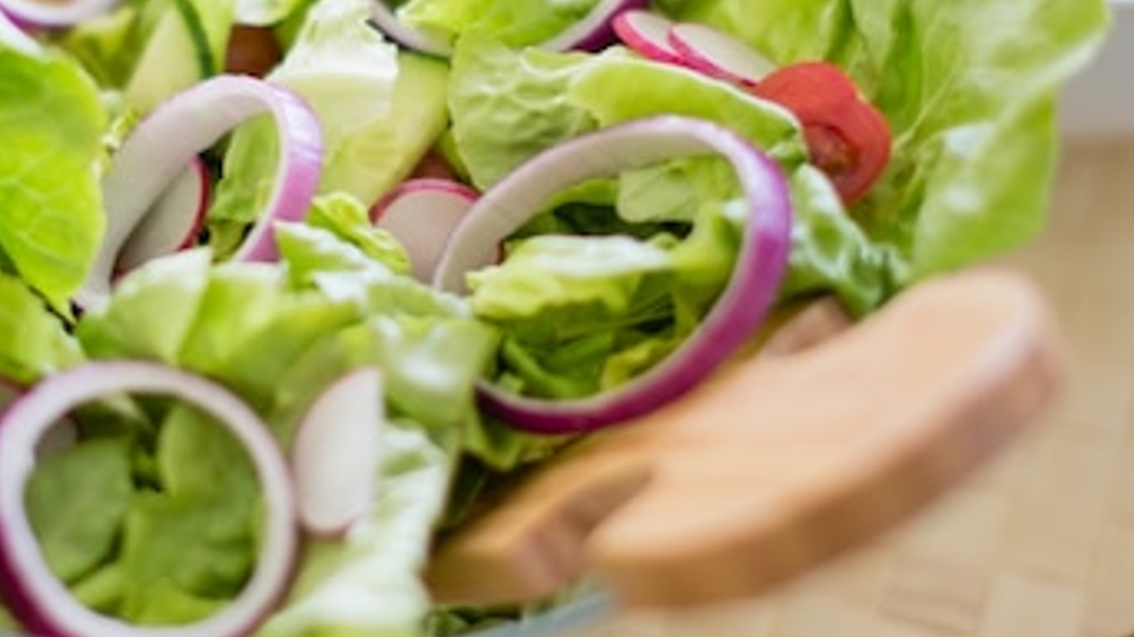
Tell which is farther away: the wooden salad server near 774,456 or the green salad near 300,167. Answer in a sentence.
Between the wooden salad server near 774,456 and the green salad near 300,167, the one lying at greater depth is the green salad.

What distance is the cherry tomato near 833,124 from the camera at? Report lengths in inches. Answer in a sentence.
The distance between the lens and the cherry tomato near 833,124 is 22.3 inches.

